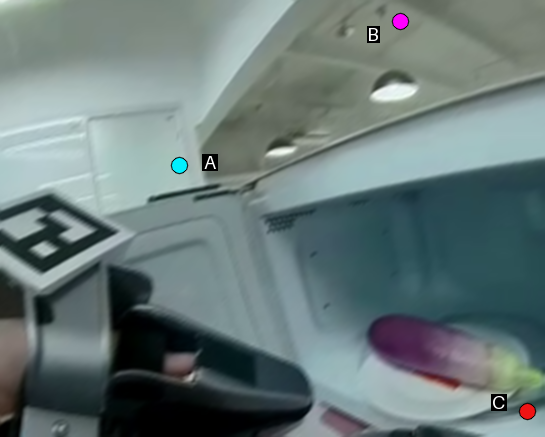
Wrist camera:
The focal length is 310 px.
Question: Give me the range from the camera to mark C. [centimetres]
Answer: 13.9 cm

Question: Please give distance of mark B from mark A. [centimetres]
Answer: 335.2 cm

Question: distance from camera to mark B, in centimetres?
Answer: 383.2 cm

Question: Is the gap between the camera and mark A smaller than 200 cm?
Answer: no

